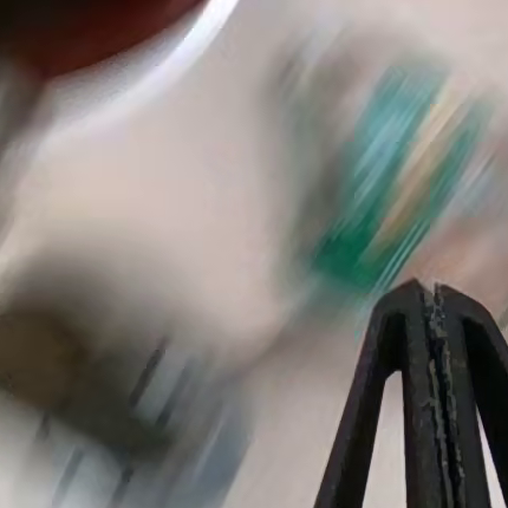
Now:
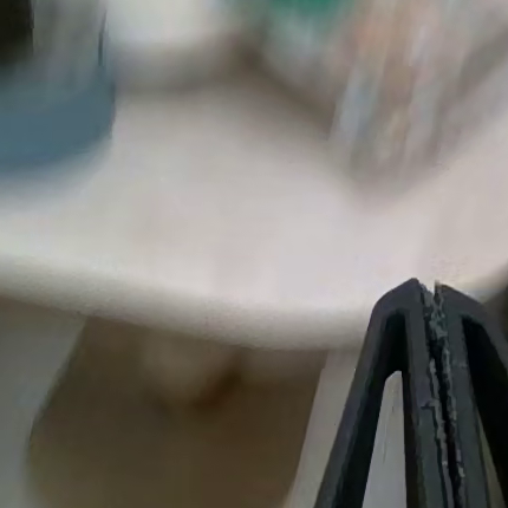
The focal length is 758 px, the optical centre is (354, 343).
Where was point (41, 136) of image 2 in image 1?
[201, 505]
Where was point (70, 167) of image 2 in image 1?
[224, 498]
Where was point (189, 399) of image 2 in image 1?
hidden
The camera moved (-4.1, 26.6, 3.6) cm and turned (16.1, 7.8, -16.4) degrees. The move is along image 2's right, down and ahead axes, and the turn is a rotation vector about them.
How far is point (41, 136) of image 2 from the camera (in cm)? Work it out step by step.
Match in image 1: (201, 505)
Lens distortion: small
Corrected for the turn = (201, 505) rotated by (-16.1, -7.8, 16.4) degrees = (-11, 683)
Shift in y = 683 - 136 = 547 px
Pixels from centre = 683 - 343 = 340 px
Depth = (focal length * move down - pixels from centre * move ahead) / shift = (758 * 26.6 - 340 * 3.6) / 547 = (20162.8 - 1224) / 547 = 18938.8 / 547 = 34.6 cm
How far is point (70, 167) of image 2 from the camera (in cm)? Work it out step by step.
Match in image 1: (224, 498)
Lens distortion: small
Corrected for the turn = (224, 498) rotated by (-16.1, -7.8, 16.4) degrees = (19, 681)
Shift in y = 681 - 167 = 514 px
Pixels from centre = 681 - 343 = 338 px
Depth = (focal length * move down - pixels from centre * move ahead) / shift = (758 * 26.6 - 338 * 3.6) / 514 = (20162.8 - 1216.8) / 514 = 18946 / 514 = 36.9 cm
